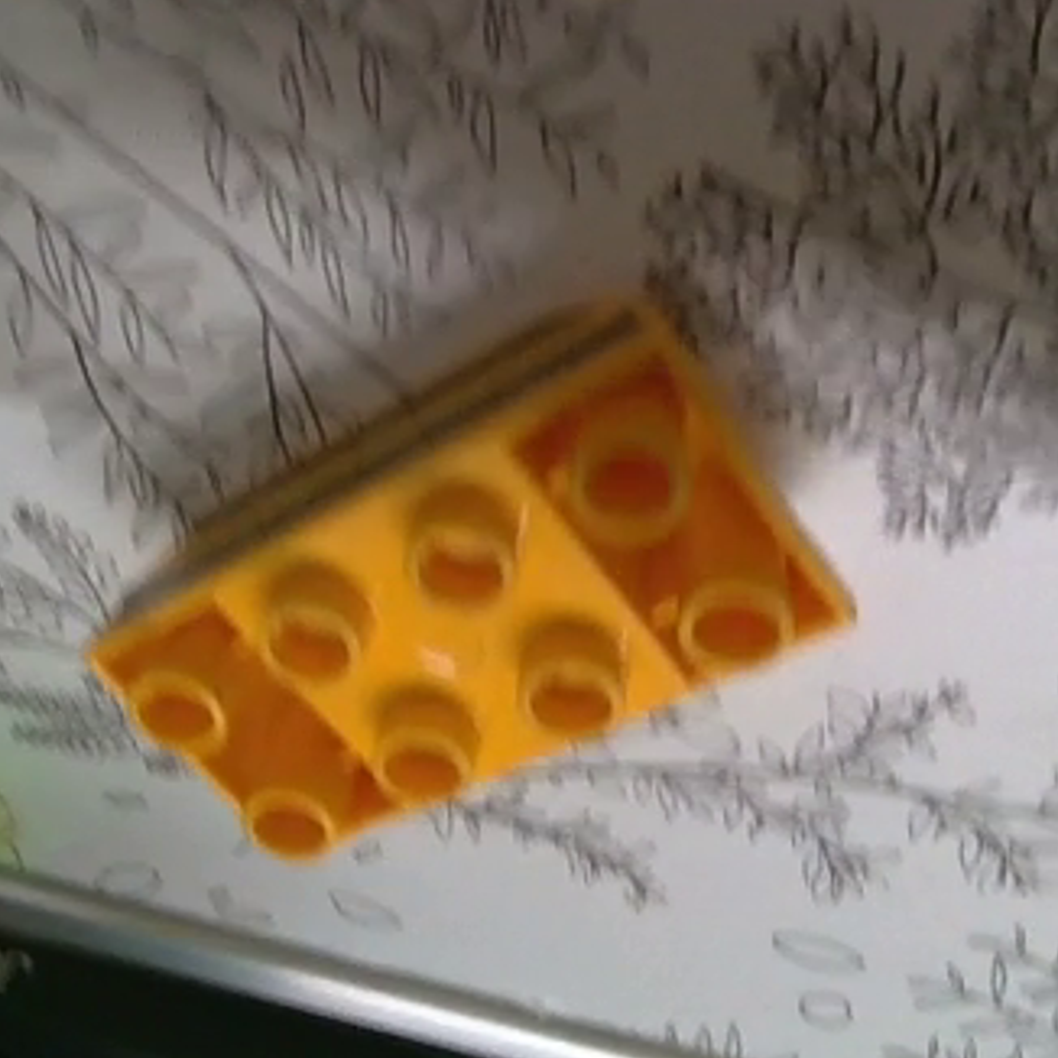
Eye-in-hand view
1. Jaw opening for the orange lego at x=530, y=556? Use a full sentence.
A gripper closing on the orange lego at x=530, y=556 needs an opening of about 34 mm.
